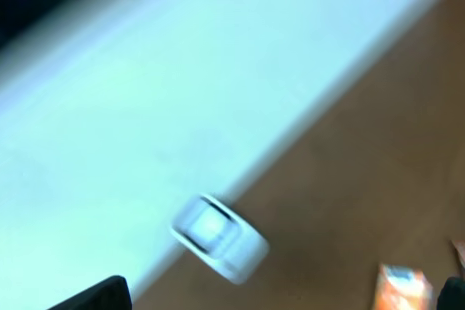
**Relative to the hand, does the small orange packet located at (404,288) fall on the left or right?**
To reach the small orange packet located at (404,288), the hand has to go right.

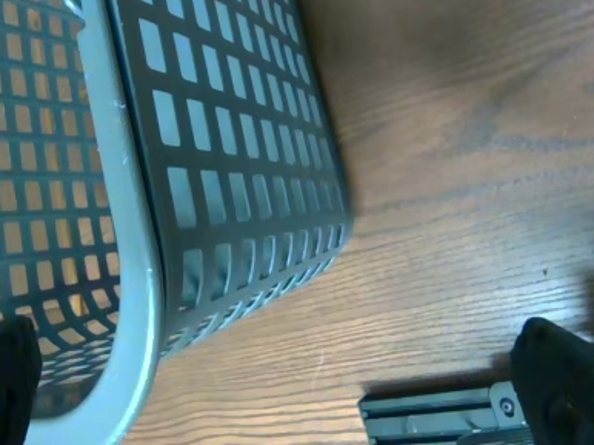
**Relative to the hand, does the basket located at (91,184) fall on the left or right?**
To reach the basket located at (91,184), the hand has to go left.

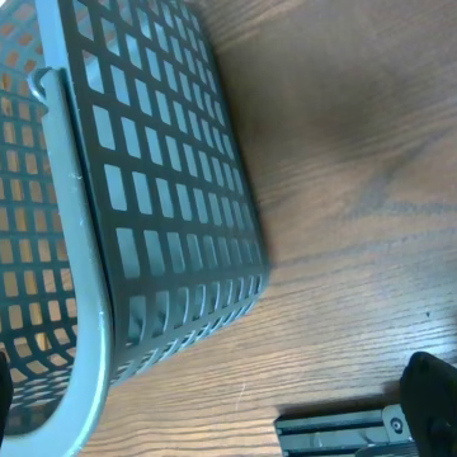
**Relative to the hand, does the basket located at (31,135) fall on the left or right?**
To reach the basket located at (31,135), the hand has to go left.

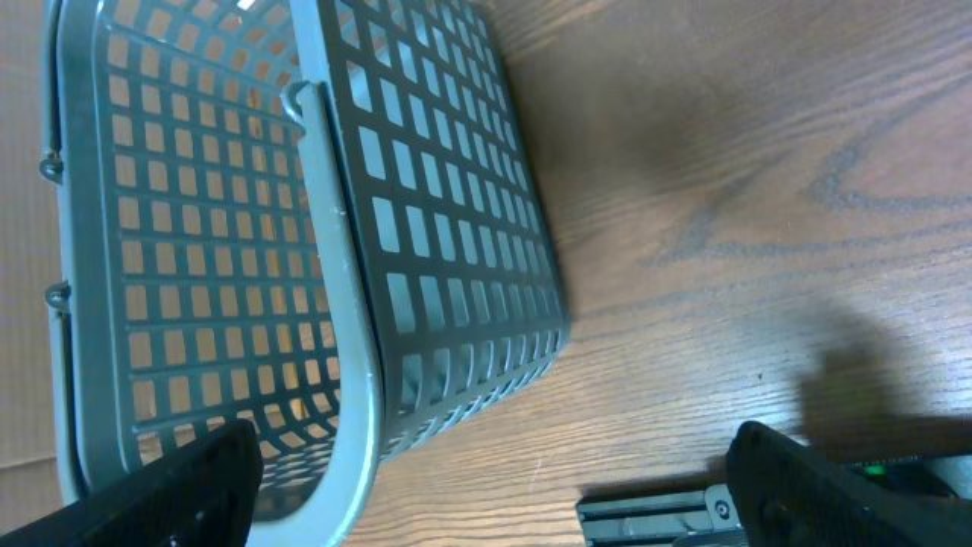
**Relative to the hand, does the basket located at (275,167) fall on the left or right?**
To reach the basket located at (275,167), the hand has to go left.

